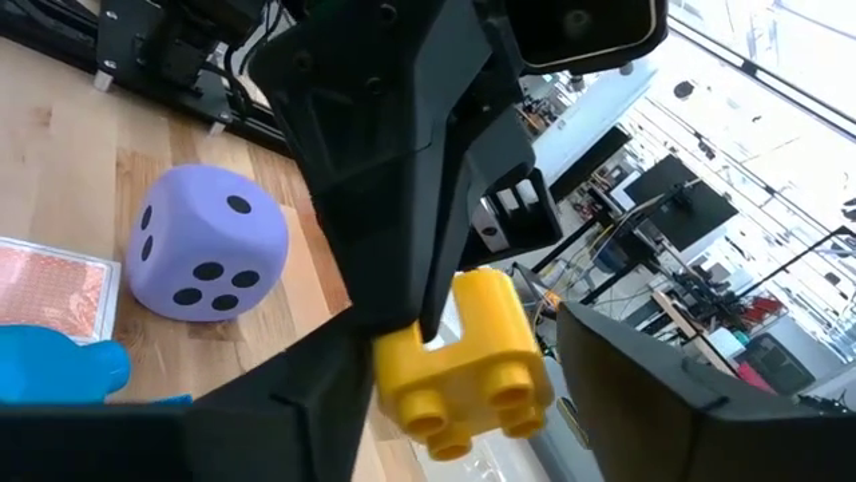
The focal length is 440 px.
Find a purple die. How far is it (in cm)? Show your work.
Location: (214, 261)
Opposite edges: (133, 225), (284, 268)
Size in pixels = √((284 - 133)² + (268 - 225)²) = 157 px
Physical size ≈ 10.3 cm
Depth = focal length · physical size / size in pixels = 440 · 10.3 / 157 = 28.9 cm
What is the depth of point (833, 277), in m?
3.232
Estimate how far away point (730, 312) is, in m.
2.914
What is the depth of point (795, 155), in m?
3.639
